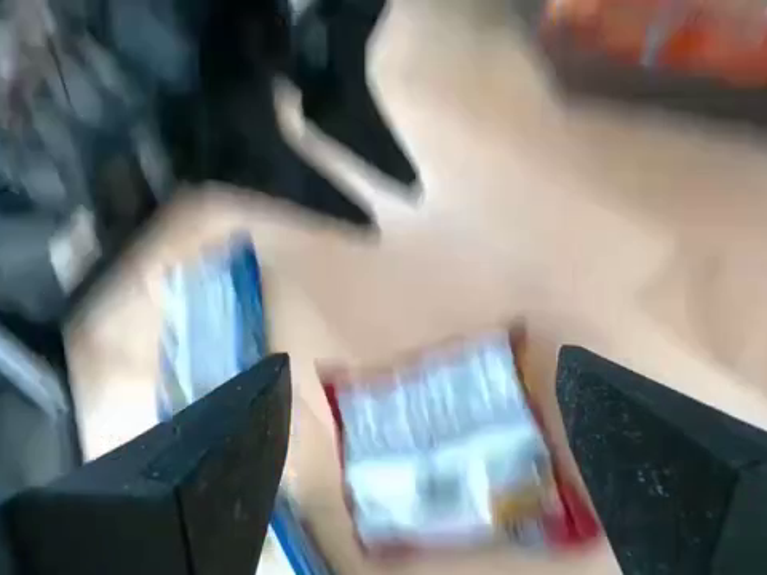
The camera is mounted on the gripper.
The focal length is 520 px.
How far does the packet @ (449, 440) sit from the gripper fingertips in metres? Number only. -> 0.183
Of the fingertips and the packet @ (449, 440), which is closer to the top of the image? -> the fingertips
